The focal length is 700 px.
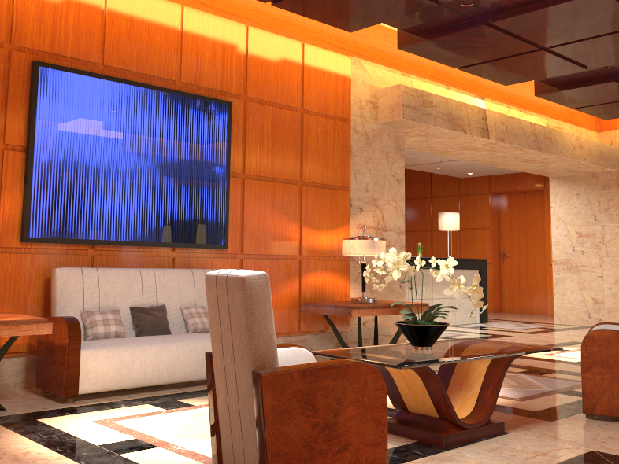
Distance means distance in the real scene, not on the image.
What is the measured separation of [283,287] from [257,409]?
4.52 meters

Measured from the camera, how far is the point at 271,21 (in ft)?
24.0

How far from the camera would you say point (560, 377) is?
6.65m

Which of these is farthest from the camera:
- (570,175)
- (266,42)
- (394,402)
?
(570,175)

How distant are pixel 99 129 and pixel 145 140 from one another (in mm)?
448

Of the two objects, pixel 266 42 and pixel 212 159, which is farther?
pixel 266 42

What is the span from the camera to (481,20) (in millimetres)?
6568

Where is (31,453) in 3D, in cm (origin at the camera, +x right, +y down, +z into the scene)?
(-144, 114, 366)

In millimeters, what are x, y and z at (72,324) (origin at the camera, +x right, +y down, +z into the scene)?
(-1680, 653, 4948)

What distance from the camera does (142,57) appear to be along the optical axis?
20.3 feet

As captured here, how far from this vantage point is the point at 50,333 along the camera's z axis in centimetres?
466

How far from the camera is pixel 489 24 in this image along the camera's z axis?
21.7 feet

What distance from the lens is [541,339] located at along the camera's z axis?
10137 mm

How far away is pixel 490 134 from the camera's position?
31.6ft

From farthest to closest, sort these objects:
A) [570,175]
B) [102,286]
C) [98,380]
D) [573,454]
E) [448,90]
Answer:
[570,175] > [448,90] > [102,286] > [98,380] > [573,454]

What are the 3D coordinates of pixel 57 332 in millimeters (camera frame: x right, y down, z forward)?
(-1805, 718, 5016)

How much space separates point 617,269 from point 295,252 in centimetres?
754

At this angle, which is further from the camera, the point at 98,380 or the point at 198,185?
the point at 198,185

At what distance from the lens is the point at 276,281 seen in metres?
7.24

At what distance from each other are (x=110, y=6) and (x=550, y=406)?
15.8 feet

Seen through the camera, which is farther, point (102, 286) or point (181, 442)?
point (102, 286)

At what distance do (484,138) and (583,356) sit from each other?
5182mm

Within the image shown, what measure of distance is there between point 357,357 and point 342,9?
350 centimetres
